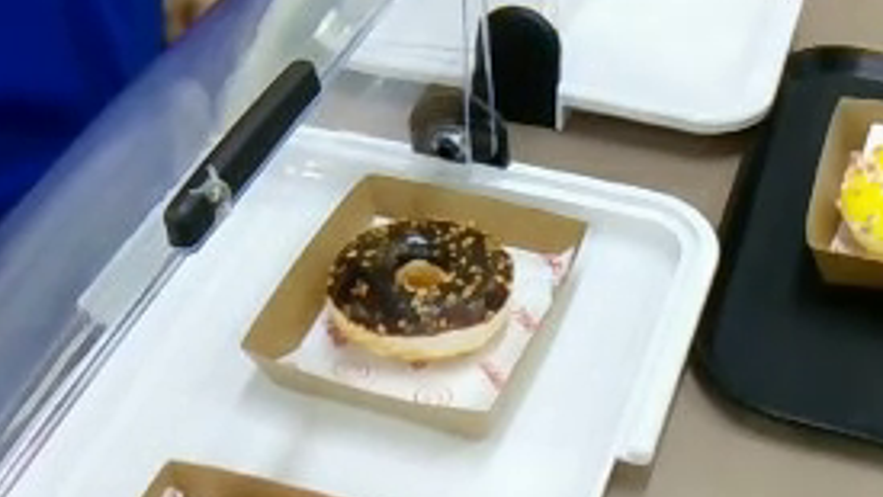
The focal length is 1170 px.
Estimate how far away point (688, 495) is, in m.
0.525
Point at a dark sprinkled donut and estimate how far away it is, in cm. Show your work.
Location: (412, 274)
Edge pixels: (329, 278), (512, 278)
Apparent size = 512 - 329 = 183 px
True size ≈ 9.2 cm
Depth = focal length × true size / apparent size = 1170 × 9.2 / 183 = 58.8 cm
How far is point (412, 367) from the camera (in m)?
0.566
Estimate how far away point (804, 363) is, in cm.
57.9
